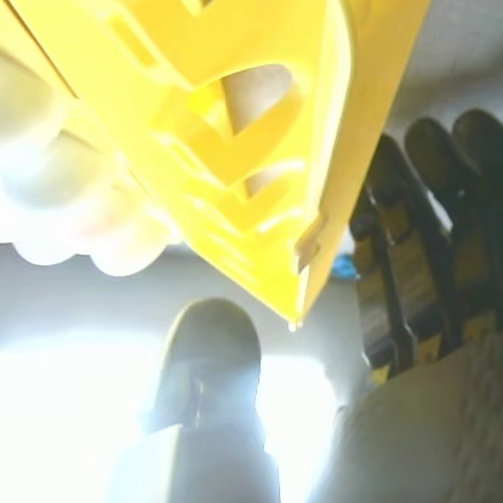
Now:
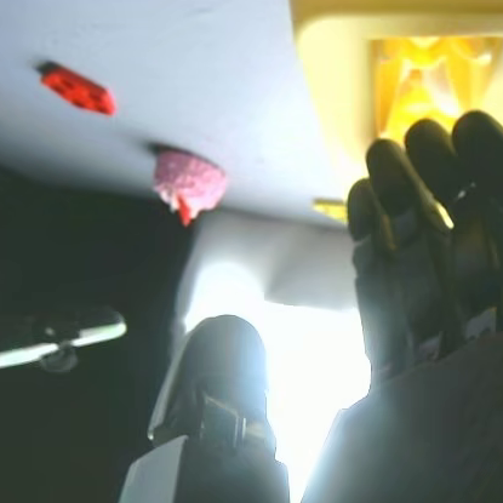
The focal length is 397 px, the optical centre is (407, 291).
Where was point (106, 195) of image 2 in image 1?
out of view
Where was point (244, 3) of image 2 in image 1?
out of view
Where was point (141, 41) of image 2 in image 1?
out of view
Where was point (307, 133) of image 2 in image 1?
out of view
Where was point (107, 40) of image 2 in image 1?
out of view
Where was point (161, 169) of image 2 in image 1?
out of view
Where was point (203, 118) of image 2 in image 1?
out of view
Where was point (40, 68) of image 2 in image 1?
out of view
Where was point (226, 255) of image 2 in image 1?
out of view
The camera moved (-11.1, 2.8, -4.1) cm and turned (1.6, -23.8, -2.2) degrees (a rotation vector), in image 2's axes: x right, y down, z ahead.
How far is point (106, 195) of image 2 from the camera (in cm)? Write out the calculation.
Same point in image 1: out of view, so can't triangulate
Depth by eye: about 61.3 cm
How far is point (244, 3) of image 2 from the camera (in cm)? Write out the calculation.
Same point in image 1: out of view, so can't triangulate
Depth by eye: about 20.9 cm
